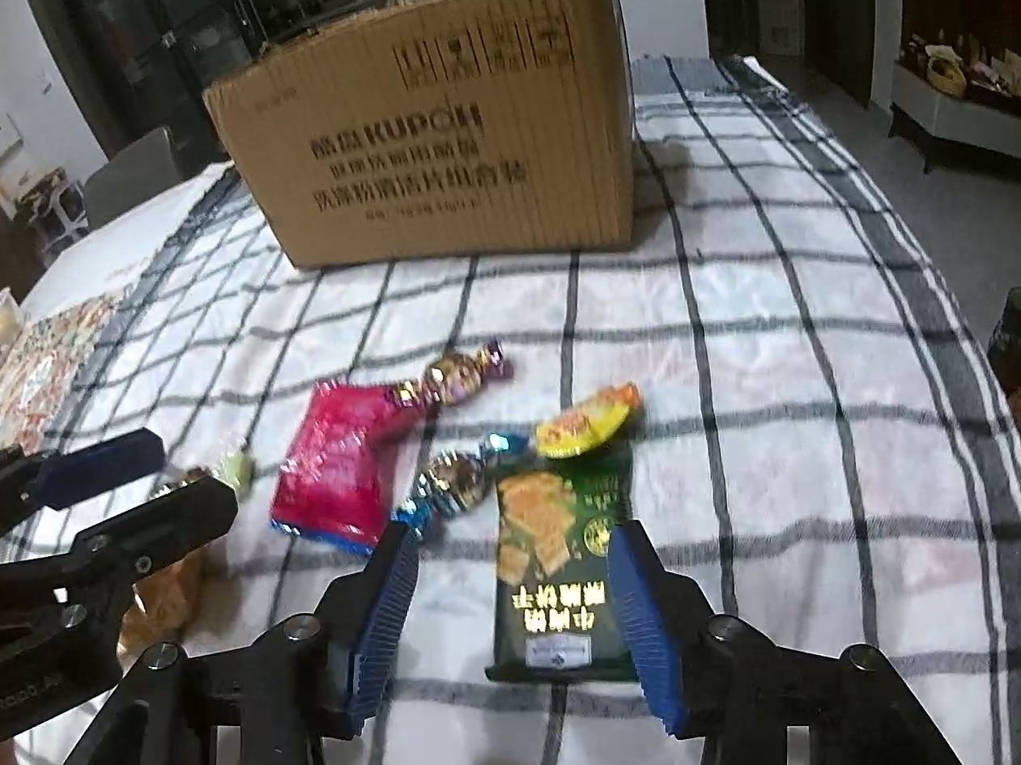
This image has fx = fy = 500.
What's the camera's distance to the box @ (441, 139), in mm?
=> 223 millimeters
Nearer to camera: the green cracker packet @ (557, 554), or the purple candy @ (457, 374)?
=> The green cracker packet
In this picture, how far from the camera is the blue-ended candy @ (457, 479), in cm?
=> 18.7 centimeters
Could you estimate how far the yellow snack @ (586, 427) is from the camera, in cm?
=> 18.2 centimeters
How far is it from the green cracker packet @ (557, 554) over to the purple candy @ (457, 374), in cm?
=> 9.2 centimeters
